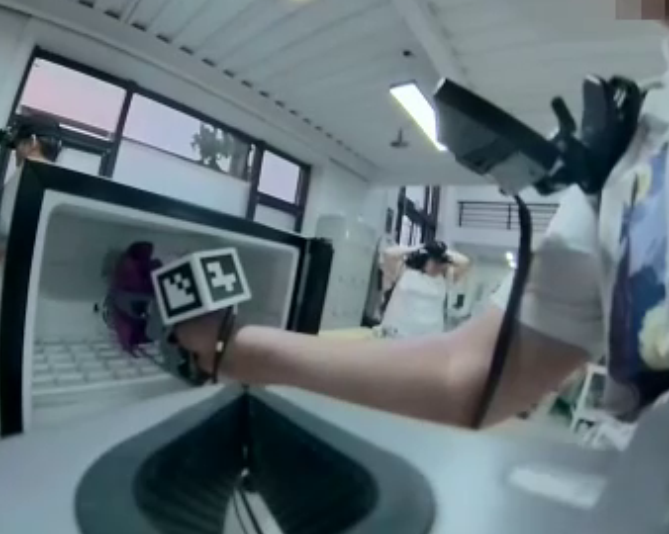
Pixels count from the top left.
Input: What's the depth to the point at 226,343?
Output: ~31.6 cm.
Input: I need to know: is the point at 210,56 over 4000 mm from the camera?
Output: No.
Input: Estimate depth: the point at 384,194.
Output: ~481.9 cm.
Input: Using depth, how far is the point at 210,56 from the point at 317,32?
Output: ~91.8 cm.
